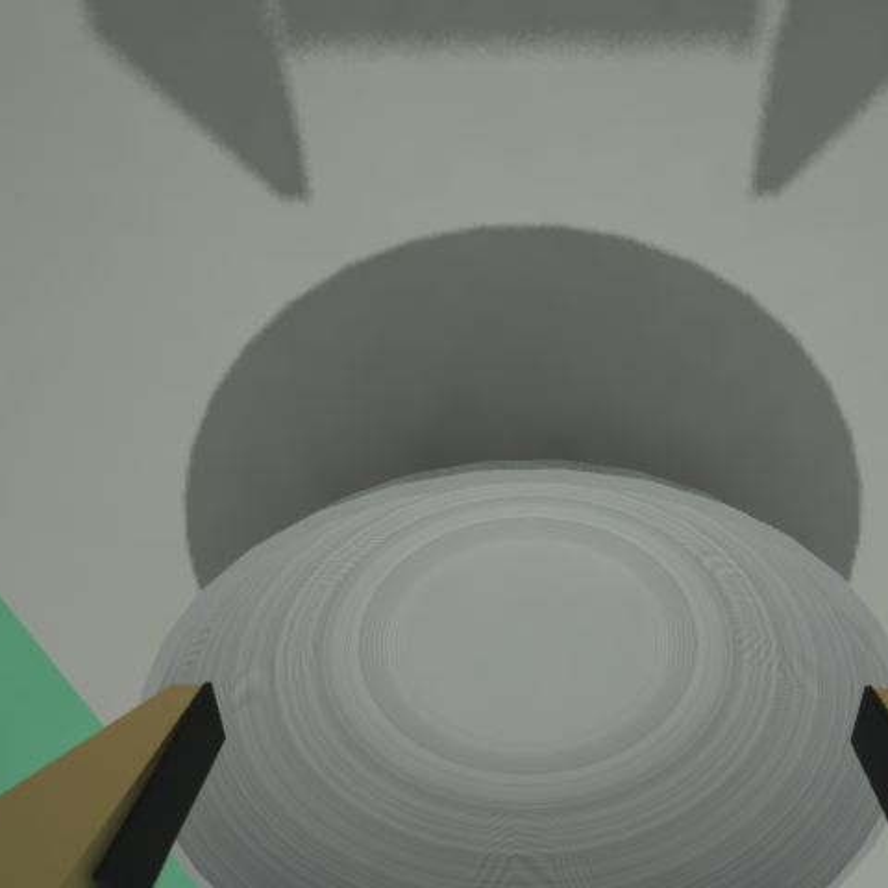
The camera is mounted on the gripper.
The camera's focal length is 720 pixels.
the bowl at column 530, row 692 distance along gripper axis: 9 cm
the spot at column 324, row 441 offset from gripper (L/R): left by 6 cm
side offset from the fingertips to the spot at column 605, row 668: right by 2 cm
